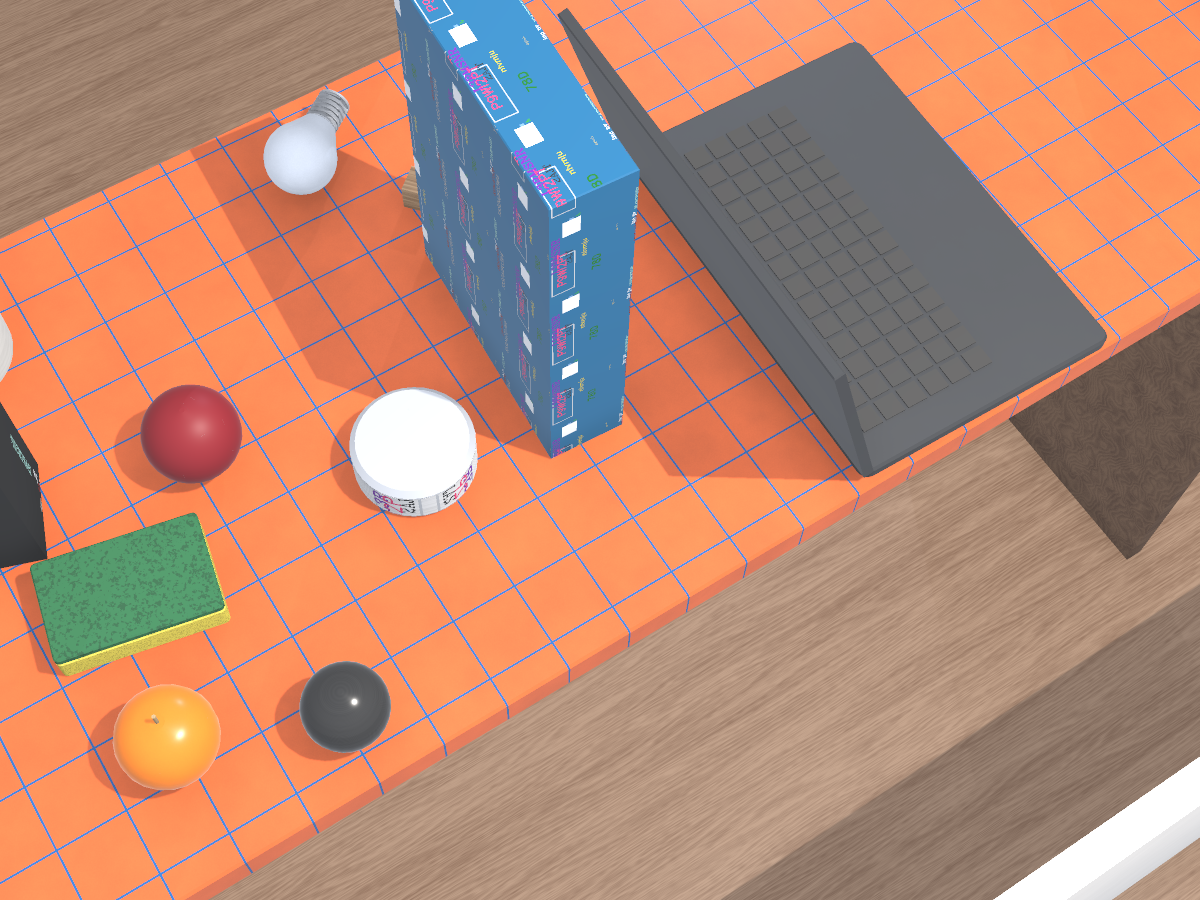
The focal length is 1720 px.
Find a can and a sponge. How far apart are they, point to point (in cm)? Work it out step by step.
Can: at (413, 451), depth: about 114.8 cm
Sponge: at (129, 594), depth: about 110.4 cm
Gap in the image plane: about 20.0 cm
Depth gap = 114.8 - 110.4 = 4.4 cm
Straight-line distance = sqrt(gap in the image plane^2 + depth gap^2) = sqrt(20.0^2 + 4.4^2) = 20.5 cm
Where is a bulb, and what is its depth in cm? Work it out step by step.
Position in the image: (307, 146)
Opposite edges: (273, 133), (335, 147)
Span in pixels = sqrt((335 - 273)^2 + (147 - 133)^2) = 64 px
True span: about 4.6 cm
Distance from the camera = focal length * true span / span in pixels = 1720 * 4.6 / 64 = 123.6 cm
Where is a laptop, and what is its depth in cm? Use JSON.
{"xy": [855, 250], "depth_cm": 125.5}
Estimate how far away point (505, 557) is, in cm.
115.2
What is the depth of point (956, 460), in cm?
200.6
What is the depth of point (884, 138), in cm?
130.3
